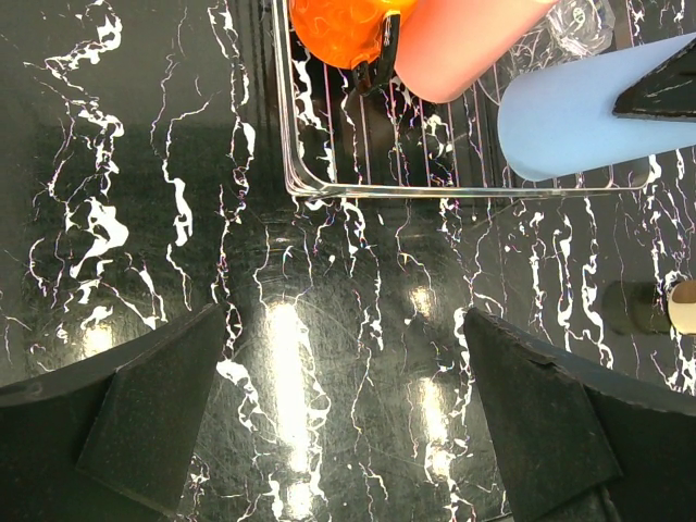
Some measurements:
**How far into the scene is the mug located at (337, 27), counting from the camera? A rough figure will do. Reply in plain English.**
I'd say 12in.

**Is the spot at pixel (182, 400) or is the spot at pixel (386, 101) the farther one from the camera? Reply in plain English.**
The spot at pixel (386, 101), by depth.

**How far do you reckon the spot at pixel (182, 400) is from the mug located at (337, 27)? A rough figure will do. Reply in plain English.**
They're about 11in apart.

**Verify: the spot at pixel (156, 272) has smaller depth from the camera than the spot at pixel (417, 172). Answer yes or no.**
Yes.

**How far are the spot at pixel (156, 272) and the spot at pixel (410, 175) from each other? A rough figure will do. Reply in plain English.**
approx 9in

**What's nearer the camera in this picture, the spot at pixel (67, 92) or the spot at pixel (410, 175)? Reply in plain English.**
The spot at pixel (67, 92) is closer to the camera.

